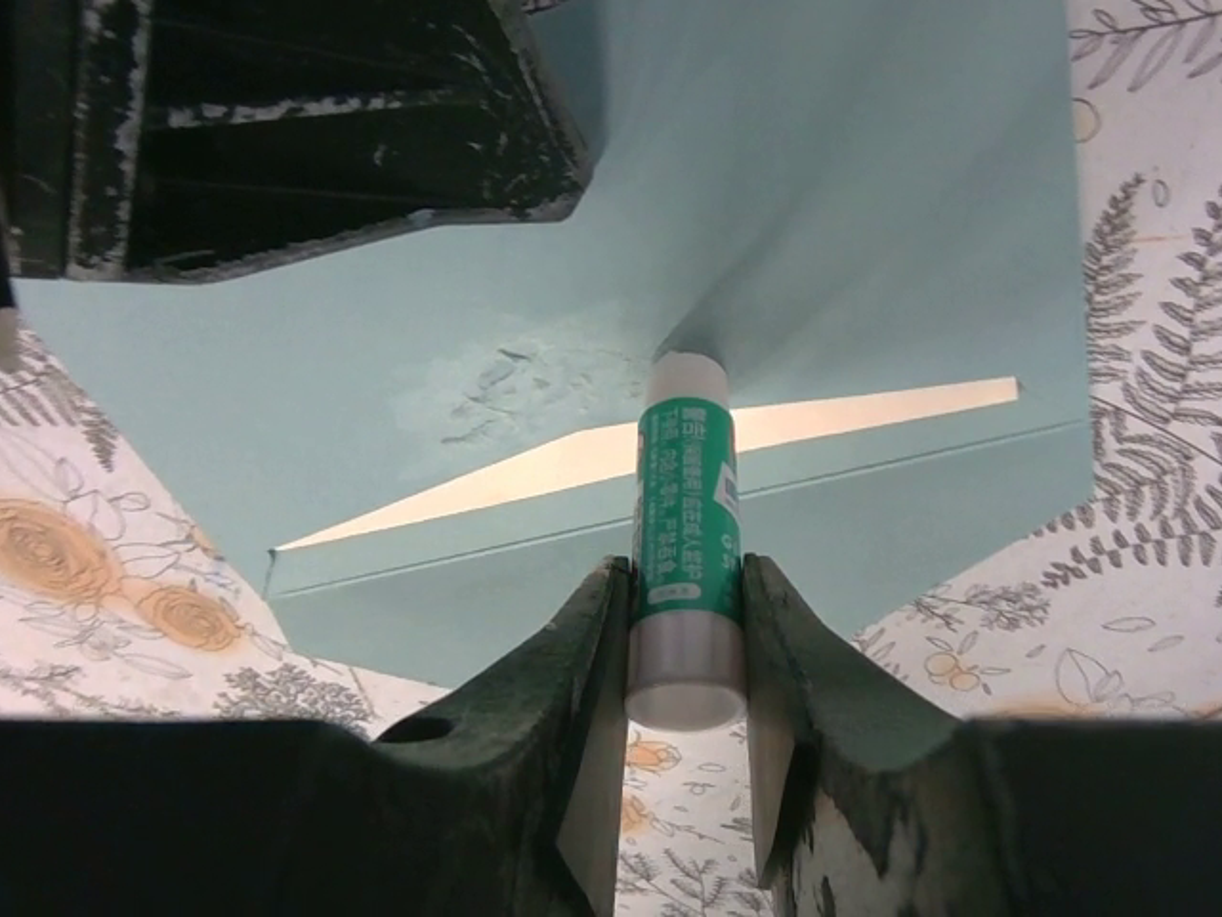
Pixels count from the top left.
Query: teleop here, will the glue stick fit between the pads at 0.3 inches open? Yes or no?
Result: no
